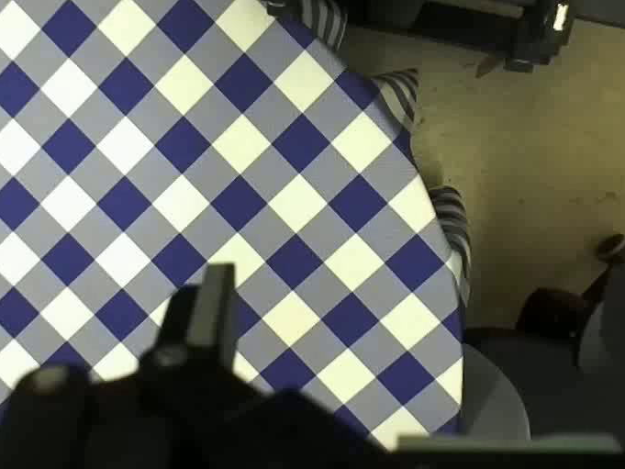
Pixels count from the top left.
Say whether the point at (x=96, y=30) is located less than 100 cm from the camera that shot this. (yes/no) yes
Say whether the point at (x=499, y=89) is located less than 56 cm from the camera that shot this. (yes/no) no
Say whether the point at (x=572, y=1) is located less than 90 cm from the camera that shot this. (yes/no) yes
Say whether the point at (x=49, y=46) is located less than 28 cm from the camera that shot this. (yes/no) no
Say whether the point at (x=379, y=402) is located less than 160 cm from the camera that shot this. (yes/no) yes
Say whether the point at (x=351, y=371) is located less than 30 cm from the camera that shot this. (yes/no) no
